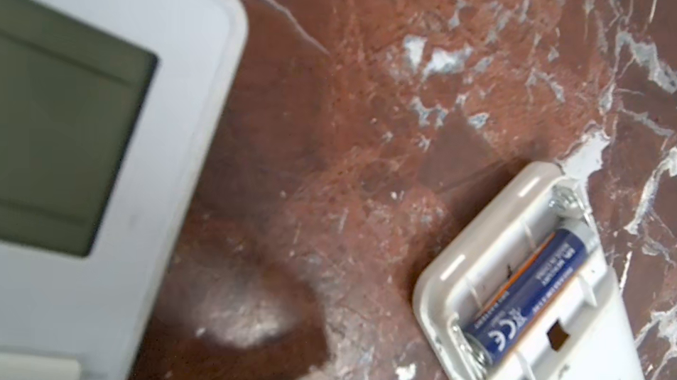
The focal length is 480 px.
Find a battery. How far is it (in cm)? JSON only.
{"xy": [493, 332], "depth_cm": 10.6}
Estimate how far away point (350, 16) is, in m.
0.10
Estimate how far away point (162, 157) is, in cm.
6.5
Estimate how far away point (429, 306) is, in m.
0.11
